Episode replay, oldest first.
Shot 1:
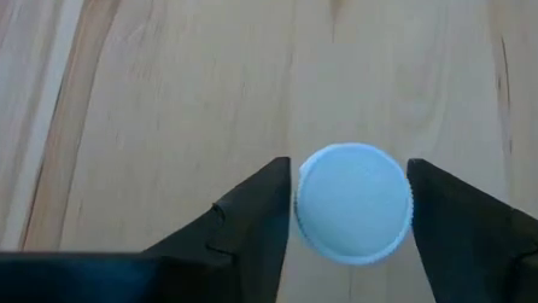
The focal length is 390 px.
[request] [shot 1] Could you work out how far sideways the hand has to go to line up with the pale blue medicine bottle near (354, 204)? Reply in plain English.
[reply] About 0.1 inches left, I think.
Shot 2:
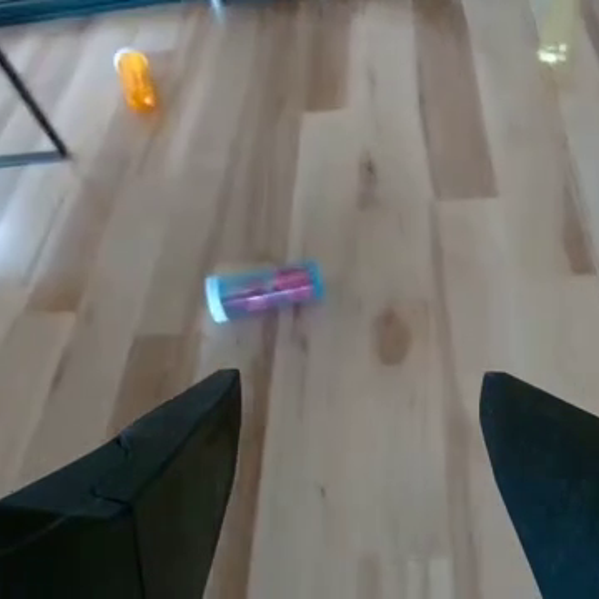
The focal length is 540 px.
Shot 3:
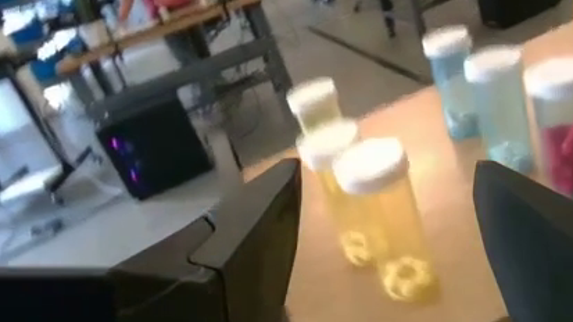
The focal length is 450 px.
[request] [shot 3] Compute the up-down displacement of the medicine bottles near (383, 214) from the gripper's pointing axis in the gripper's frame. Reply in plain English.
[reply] Moving 1.5 inches down aligns it.
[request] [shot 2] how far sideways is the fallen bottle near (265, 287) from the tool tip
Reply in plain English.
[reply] Best guess: 1.7 inches left.
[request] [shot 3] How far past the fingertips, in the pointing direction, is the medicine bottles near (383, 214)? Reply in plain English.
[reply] About 1.8 inches along the axis.
